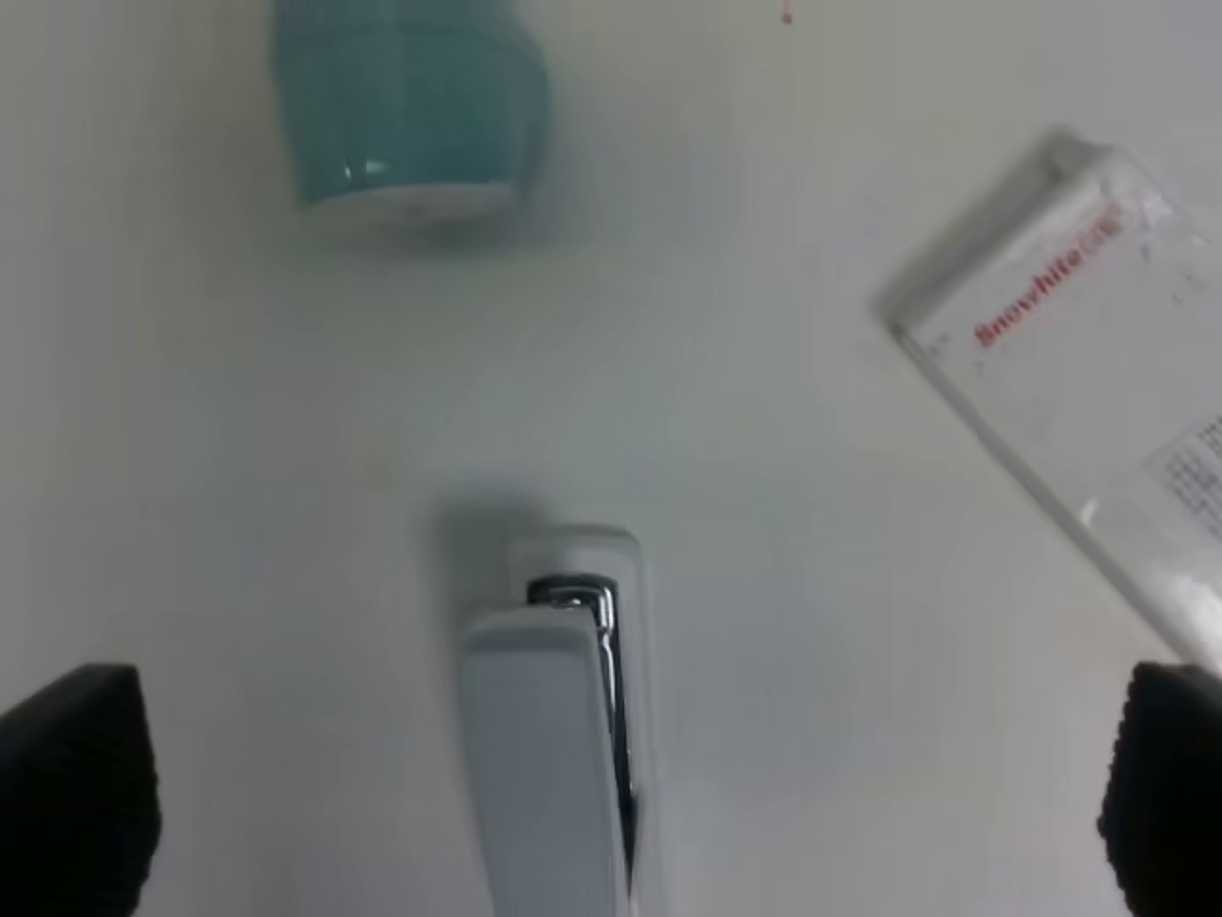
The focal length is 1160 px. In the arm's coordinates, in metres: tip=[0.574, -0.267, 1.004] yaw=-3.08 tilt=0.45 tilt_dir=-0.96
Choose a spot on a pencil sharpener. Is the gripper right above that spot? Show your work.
Pencil sharpener: at (403, 100)
Going straight down, the gripper lands at: (789, 542)
Gap right in the picture ~ -0.090 m
Gap up in the picture ~ 0.115 m
Picture right, in the arm's axes = (cos(yaw), sin(yaw)) = (cos(-3.08), sin(-3.08)) = (-0.998, -0.062)
Picture up, in the arm's axes = (-sin(yaw), cos(yaw)) = (0.062, -0.998)
Move = gap right * picture right + gap up * picture up = -0.090 * (-0.998, -0.062) + 0.115 * (0.062, -0.998) = (0.097, -0.109) m
Target = tip + move = (0.574, -0.267) + (0.097, -0.109) = (0.671, -0.376) m
Distance to move = sqrt(0.097**2 + (-0.109)**2) = 0.146 m
Lined up (within 0.02 m)? 0.146 >= 0.02, so no
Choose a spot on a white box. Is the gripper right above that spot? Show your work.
White box: at (1072, 362)
Going straight down, the gripper lands at: (789, 542)
Gap right in the picture ~ 0.077 m
Gap up in the picture ~ 0.054 m
Picture right, in the arm's axes = (cos(yaw), sin(yaw)) = (cos(-3.08), sin(-3.08)) = (-0.998, -0.062)
Picture up, in the arm's axes = (-sin(yaw), cos(yaw)) = (0.062, -0.998)
Move = gap right * picture right + gap up * picture up = 0.077 * (-0.998, -0.062) + 0.054 * (0.062, -0.998) = (-0.073, -0.059) m
Target = tip + move = (0.574, -0.267) + (-0.073, -0.059) = (0.501, -0.326) m
Distance to move = sqrt((-0.073)**2 + (-0.059)**2) = 0.094 m
Lined up (within 0.02 m)? 0.094 >= 0.02, so no
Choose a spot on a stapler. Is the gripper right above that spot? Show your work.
Stapler: at (556, 734)
Going straight down, the gripper lands at: (789, 542)
Gap right in the picture ~ -0.058 m
Gap up in the picture ~ -0.049 m
Picture right, in the arm's axes = (cos(yaw), sin(yaw)) = (cos(-3.08), sin(-3.08)) = (-0.998, -0.062)
Picture up, in the arm's axes = (-sin(yaw), cos(yaw)) = (0.062, -0.998)
Move = gap right * picture right + gap up * picture up = -0.058 * (-0.998, -0.062) + (-0.049) * (0.062, -0.998) = (0.055, 0.052) m
Target = tip + move = (0.574, -0.267) + (0.055, 0.052) = (0.629, -0.215) m
Distance to move = sqrt(0.055**2 + 0.052**2) = 0.076 m
Lined up (within 0.02 m)? 0.076 >= 0.02, so no
